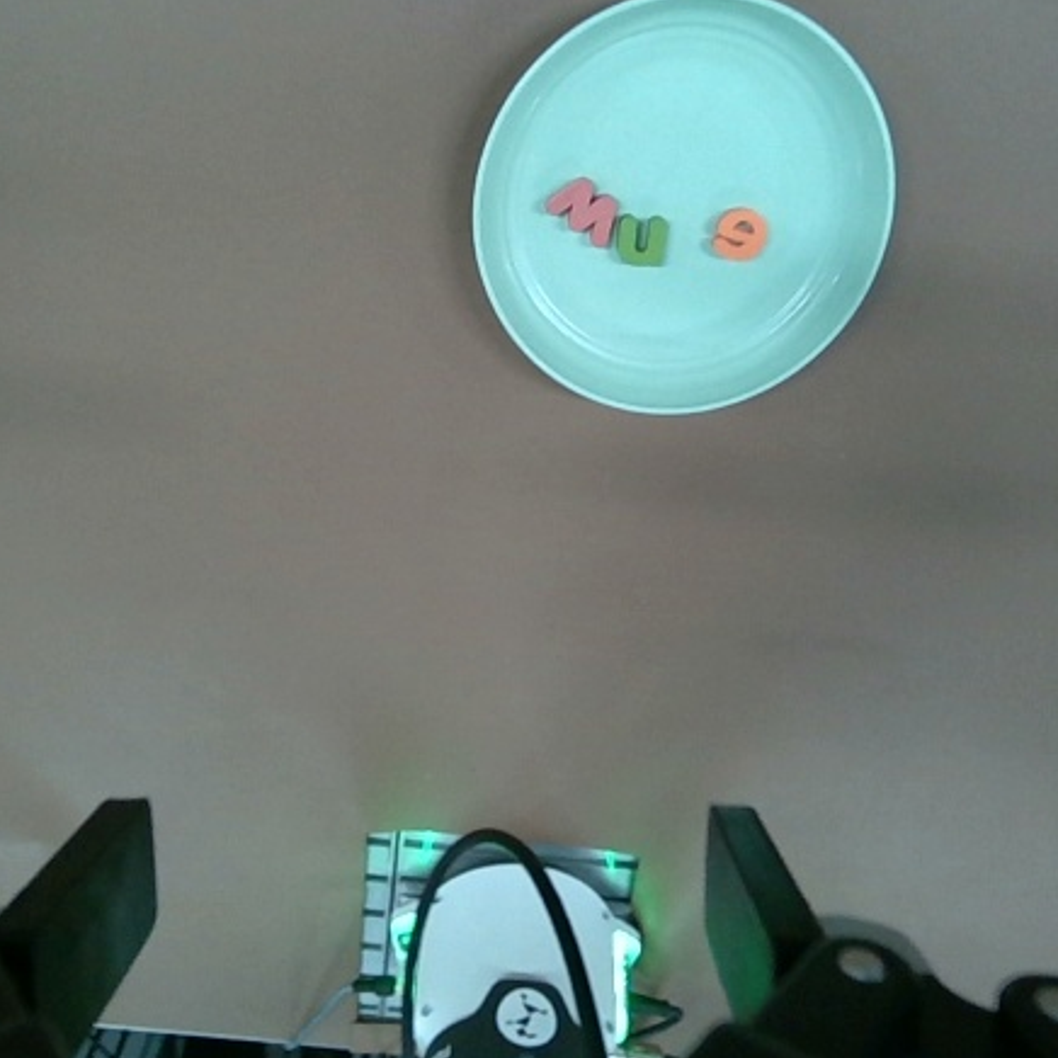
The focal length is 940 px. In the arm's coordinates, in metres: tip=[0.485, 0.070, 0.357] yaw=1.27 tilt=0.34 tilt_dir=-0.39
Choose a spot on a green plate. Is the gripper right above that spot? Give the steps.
Green plate: pixel (692, 66)
Spot straight below the gripper: (491, 308)
Error right in the picture ≈ 0.094 m
Error up in the picture ≈ 0.109 m
Picture right, in the arm's axes = (cos(yaw), sin(yaw)) = (cos(1.27), sin(1.27)) = (0.296, 0.955)
Picture up, in the arm's axes = (-sin(yaw), cos(yaw)) = (-0.955, 0.296)
Move = error right · picture right + error up · picture up = 0.094 · (0.296, 0.955) + 0.109 · (-0.955, 0.296) = (-0.076, 0.122) m
New position = tip + move = (0.485, 0.070) + (-0.076, 0.122) = (0.409, 0.192) m
Distance to move = √((-0.076)² + 0.122²) = 0.144 m
Lined up (within 0.02 m)? 0.144 ≥ 0.02, so no
